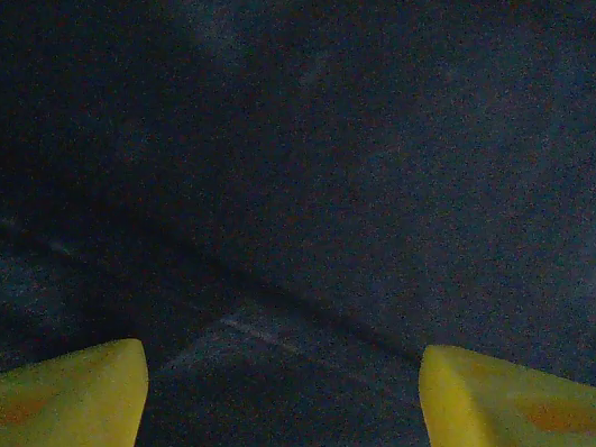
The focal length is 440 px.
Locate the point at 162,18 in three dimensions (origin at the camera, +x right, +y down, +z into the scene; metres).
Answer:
(-0.027, -0.041, 0.085)

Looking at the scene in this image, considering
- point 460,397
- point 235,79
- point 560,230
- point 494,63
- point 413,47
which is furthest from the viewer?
point 560,230

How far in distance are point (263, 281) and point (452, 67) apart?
0.296 ft

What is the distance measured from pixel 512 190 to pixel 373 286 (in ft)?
0.26

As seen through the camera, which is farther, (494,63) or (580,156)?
(580,156)

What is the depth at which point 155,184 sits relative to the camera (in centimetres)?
9.3

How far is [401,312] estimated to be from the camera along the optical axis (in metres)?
0.15

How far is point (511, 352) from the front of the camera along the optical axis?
0.693ft

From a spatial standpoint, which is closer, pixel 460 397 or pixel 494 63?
pixel 460 397

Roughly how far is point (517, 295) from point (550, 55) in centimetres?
10.2

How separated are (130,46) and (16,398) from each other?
0.07 meters

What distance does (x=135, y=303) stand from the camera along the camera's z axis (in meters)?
0.10

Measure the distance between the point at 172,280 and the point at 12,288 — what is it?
1.27 inches

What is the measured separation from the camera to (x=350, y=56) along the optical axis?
11.5 cm

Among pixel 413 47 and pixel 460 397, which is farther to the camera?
pixel 413 47

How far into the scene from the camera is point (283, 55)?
0.10 metres

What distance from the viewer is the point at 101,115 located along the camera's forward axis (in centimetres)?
8.3

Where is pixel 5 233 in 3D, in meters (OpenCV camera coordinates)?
(-0.055, 0.002, 0.079)

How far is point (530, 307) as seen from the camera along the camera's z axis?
21.2 cm

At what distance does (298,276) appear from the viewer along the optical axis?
0.12m

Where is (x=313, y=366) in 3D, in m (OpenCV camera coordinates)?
(0.005, 0.044, 0.136)

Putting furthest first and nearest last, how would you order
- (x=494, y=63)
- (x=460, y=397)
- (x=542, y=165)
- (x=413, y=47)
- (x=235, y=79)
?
1. (x=542, y=165)
2. (x=494, y=63)
3. (x=413, y=47)
4. (x=235, y=79)
5. (x=460, y=397)
